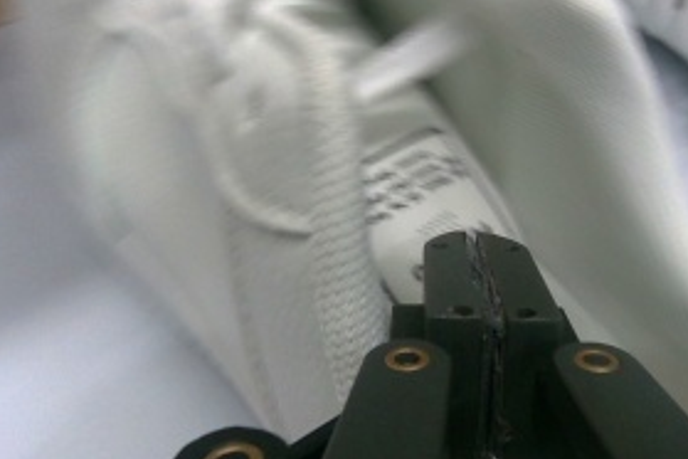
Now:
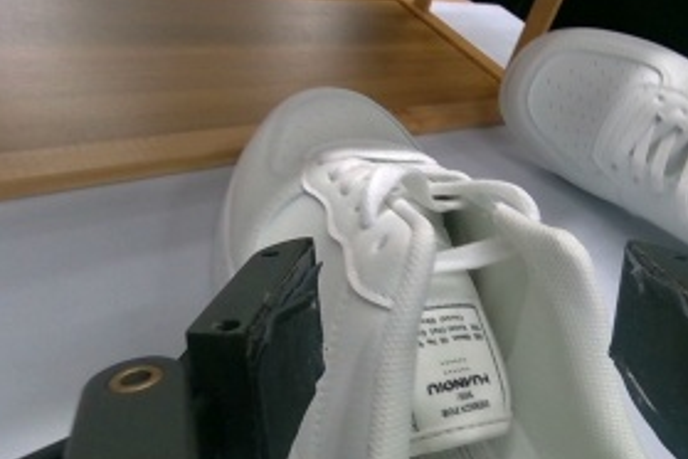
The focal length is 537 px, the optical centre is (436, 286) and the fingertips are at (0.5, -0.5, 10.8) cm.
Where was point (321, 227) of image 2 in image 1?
[152, 95]
